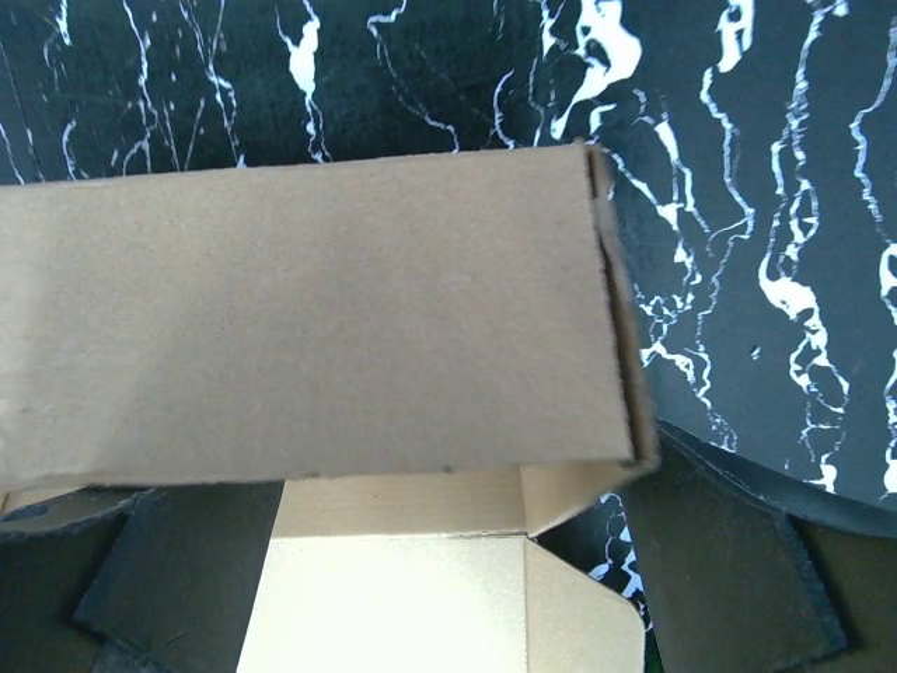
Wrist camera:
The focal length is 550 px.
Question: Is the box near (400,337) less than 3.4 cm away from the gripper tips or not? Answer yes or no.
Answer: No.

